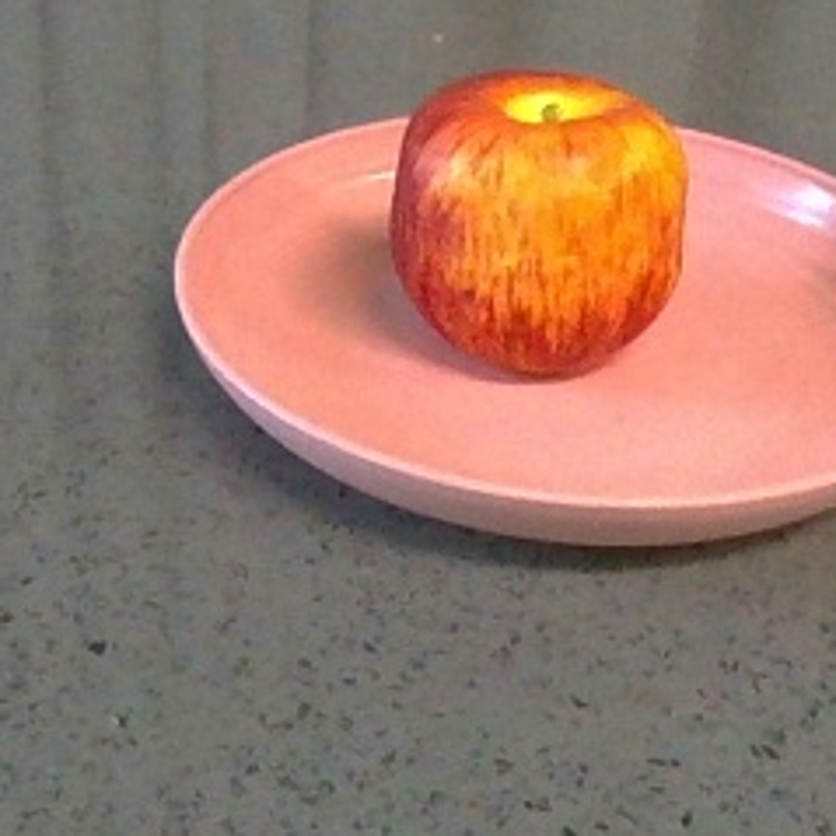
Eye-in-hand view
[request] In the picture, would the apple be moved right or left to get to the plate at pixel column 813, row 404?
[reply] right
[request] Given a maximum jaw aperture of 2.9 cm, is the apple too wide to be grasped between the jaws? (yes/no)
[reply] yes
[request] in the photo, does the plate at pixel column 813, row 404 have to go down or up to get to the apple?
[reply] up
